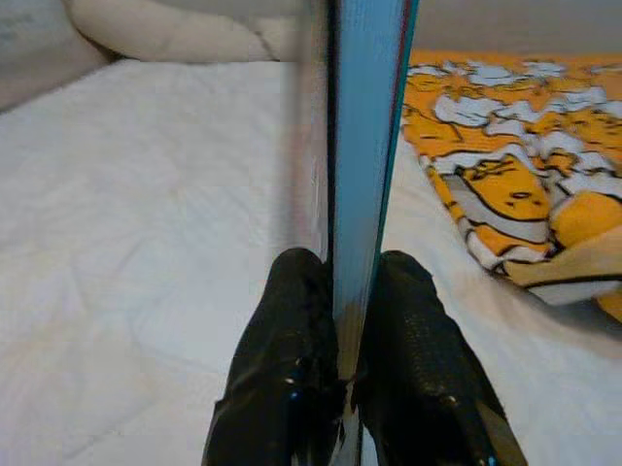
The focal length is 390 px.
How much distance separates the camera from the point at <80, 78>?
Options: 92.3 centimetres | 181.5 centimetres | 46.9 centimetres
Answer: 92.3 centimetres
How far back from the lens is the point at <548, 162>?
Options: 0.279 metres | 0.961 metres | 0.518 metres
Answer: 0.518 metres
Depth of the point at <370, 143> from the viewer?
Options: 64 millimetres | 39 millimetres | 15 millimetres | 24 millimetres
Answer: 64 millimetres
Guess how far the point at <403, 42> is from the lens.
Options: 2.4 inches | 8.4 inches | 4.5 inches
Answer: 2.4 inches
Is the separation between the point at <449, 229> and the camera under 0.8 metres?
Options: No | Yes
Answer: Yes
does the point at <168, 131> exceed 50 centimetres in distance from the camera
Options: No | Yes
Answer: Yes
